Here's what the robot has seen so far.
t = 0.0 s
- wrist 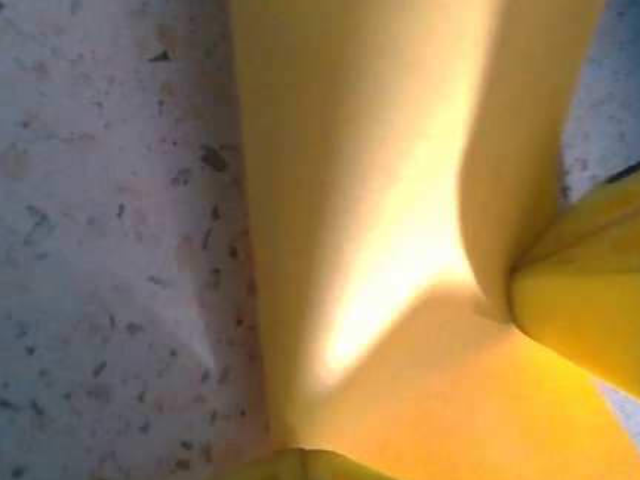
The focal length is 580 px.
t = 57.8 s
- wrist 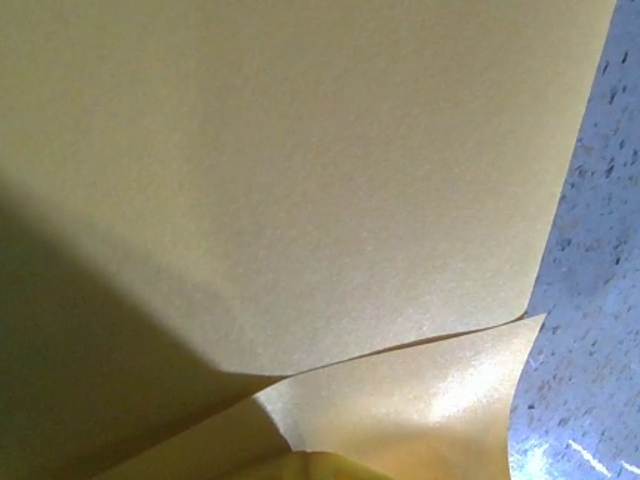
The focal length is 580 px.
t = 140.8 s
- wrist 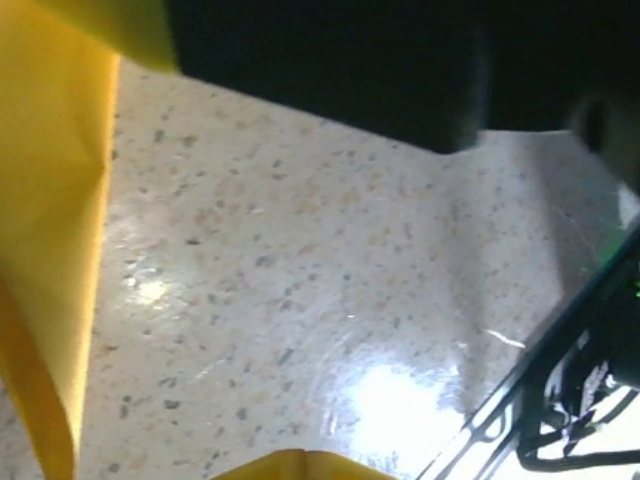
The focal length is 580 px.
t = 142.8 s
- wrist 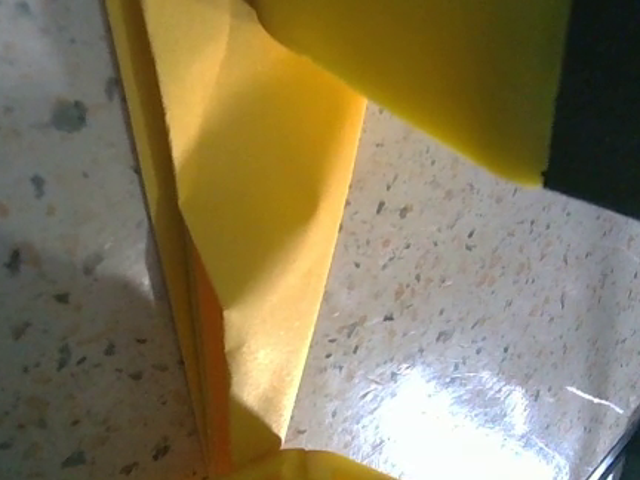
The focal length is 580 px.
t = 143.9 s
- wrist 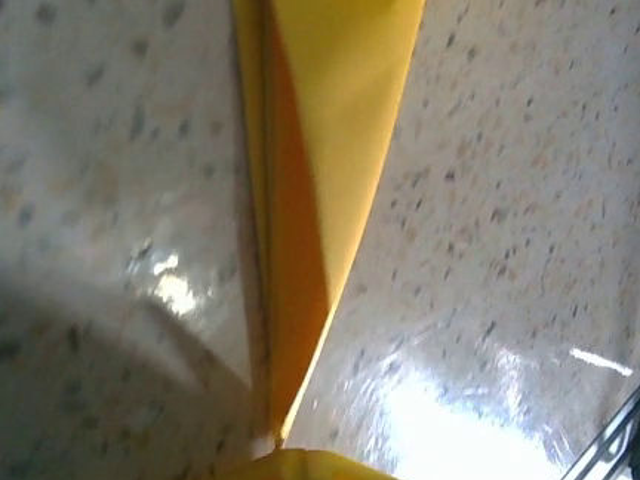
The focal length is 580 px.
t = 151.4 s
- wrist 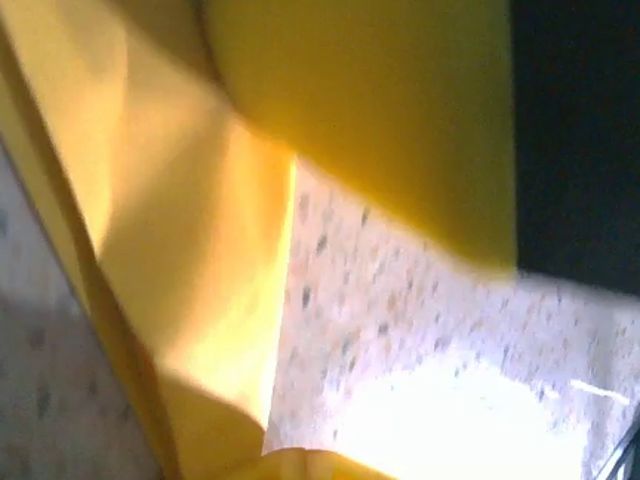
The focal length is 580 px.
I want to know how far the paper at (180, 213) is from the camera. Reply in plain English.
The paper at (180, 213) sits 6.7 centimetres from the camera.
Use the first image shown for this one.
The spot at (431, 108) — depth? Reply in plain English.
Seen from the camera, the spot at (431, 108) lies at a depth of 10.8 centimetres.
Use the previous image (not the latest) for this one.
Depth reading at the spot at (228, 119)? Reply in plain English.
From the lens, the spot at (228, 119) is about 6.7 centimetres away.
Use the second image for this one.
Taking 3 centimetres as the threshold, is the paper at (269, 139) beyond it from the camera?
yes
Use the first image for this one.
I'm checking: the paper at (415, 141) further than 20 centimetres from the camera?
no
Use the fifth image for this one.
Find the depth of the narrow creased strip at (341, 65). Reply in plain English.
In camera coordinates, the narrow creased strip at (341, 65) has a depth of 7.1 centimetres.
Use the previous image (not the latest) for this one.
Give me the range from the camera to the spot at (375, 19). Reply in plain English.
Relative to the camera, the spot at (375, 19) sits at a depth of 7.3 centimetres.
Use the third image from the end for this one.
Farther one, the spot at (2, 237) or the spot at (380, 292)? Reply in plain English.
Of the spot at (2, 237) and the spot at (380, 292), the more distant from the viewpoint is the spot at (380, 292).
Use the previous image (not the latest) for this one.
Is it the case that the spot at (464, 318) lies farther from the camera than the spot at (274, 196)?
yes
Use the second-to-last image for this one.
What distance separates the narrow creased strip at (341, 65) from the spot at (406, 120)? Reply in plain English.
In the real scene, the narrow creased strip at (341, 65) and the spot at (406, 120) are separated by 2.1 centimetres, point to point.
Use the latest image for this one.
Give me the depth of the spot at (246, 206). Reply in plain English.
From where the picture was taken, the spot at (246, 206) is about 7.3 centimetres away.
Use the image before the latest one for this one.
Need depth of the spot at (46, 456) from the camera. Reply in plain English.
The scene depth at the spot at (46, 456) is 6.2 centimetres.
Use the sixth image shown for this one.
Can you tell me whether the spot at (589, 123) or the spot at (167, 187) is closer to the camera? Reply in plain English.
Checking the spot at (589, 123) against the spot at (167, 187), the one with less depth is the spot at (589, 123).
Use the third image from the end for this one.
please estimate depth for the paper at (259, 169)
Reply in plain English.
The range from the camera to the paper at (259, 169) is 7.4 centimetres.
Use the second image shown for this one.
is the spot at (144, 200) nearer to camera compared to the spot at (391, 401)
yes
